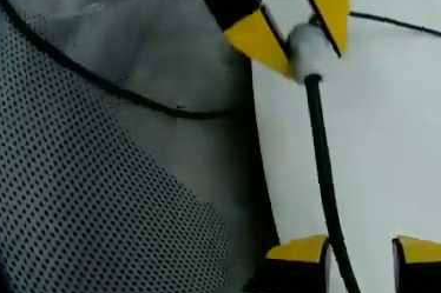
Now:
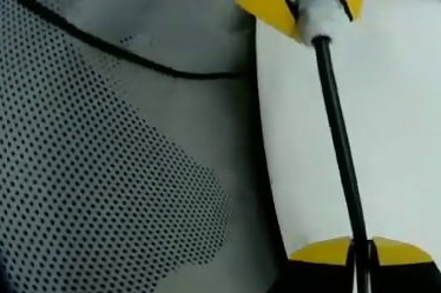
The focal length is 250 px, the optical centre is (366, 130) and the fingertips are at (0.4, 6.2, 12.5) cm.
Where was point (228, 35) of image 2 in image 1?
[225, 66]
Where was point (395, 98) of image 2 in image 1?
[388, 128]
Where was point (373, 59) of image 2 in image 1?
[364, 92]
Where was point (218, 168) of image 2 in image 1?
[220, 205]
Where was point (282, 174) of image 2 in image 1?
[281, 209]
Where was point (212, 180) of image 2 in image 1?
[215, 216]
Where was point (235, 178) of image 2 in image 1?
[237, 215]
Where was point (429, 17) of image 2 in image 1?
[420, 43]
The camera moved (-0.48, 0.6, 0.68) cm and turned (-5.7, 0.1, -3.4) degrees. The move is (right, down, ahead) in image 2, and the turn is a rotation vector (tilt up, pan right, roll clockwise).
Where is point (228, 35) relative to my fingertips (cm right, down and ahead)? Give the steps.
Match in image 1: (225, 66)
Lens distortion: too large to triangulate
Estimated depth ≈ 20.6 cm
Right of the camera ≈ -13.6 cm
Down from the camera ≈ -9.3 cm
Offset = (right, down, depth) - fingertips = (-13.6, -9.3, 20.6) - (0.4, 6.2, 12.5) = (-14.0, -15.5, 8.1) cm
Would closing now pinch that exact spot? no
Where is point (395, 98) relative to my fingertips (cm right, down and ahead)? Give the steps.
Match in image 1: (388, 128)
Lens distortion: small
Corrected for the turn = (388, 128) rotated by (5.7, -0.1, 3.4) degrees = (389, 104)
Disparity in x = 389 - 395 = -6 px, too small to triangulate
Estimated depth ≈ 22.2 cm
Right of the camera = (x - centre x) × depth / focal length = (395 - 366) × 22.2 / 250 = 2.6 cm
Down from the camera = (y - centre y) × depth / focal length = (98 - 130) × 22.2 / 250 = -2.8 cm
Offset = (right, down, depth) - fingertips = (2.6, -2.8, 22.2) - (0.4, 6.2, 12.5) = (2.2, -9.0, 9.7) cm
Would closing now pinch that exact spot? no
